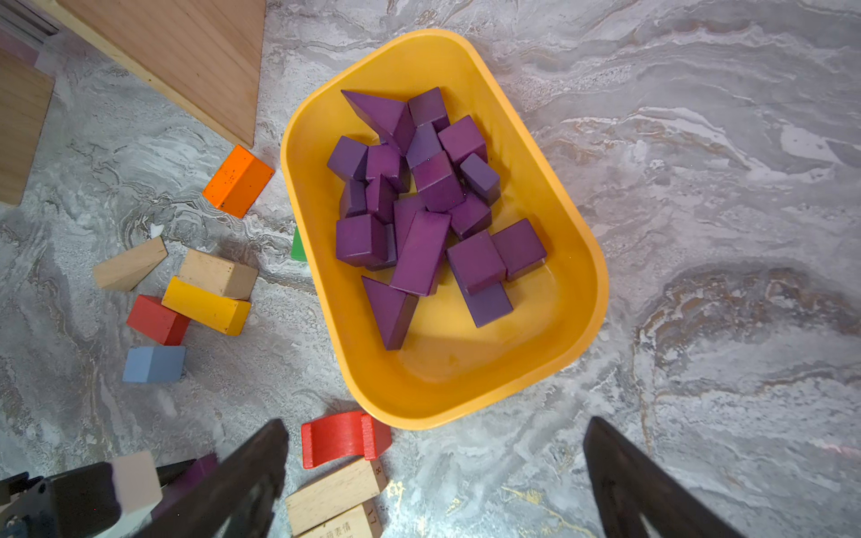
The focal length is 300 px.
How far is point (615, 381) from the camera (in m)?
0.205
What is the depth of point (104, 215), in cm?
37.1
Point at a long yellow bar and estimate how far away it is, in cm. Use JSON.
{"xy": [222, 312], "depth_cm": 27.8}
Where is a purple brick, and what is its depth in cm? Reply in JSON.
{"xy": [414, 279], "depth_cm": 21.6}
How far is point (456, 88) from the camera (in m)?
0.254
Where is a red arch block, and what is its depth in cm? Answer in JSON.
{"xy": [345, 434], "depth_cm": 22.8}
